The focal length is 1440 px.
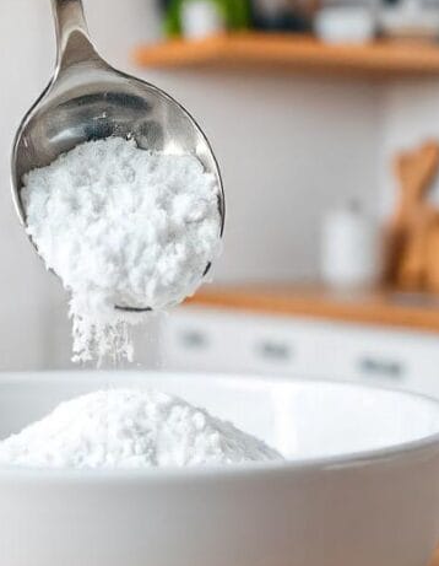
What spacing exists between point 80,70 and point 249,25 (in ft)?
8.90

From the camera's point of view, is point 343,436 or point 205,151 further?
point 205,151

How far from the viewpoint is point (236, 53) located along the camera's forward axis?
10.7 feet

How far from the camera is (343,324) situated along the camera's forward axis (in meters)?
2.88

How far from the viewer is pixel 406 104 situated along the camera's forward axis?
390cm

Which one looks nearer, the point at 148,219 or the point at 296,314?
the point at 148,219

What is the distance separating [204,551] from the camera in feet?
1.71

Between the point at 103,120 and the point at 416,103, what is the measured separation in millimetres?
3056

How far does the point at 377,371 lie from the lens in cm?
283

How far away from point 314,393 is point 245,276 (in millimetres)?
2944

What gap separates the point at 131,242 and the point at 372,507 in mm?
265

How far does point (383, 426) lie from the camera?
73 centimetres

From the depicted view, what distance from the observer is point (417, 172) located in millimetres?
3765

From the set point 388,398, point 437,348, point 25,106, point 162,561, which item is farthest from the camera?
point 25,106

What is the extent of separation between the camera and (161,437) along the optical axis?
61 centimetres

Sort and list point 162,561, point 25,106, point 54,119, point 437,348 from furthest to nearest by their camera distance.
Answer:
point 25,106 → point 437,348 → point 54,119 → point 162,561

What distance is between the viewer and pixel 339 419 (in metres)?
0.77

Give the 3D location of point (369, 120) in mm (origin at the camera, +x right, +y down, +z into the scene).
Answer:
(410, -442, 3956)

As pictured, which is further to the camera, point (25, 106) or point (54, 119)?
point (25, 106)

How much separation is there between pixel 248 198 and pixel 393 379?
1.03 m

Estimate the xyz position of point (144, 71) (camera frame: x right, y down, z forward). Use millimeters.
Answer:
(-188, -526, 3583)

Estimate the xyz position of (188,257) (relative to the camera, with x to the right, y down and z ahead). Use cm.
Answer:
(-2, -1, 79)

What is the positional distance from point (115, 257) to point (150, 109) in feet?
0.52
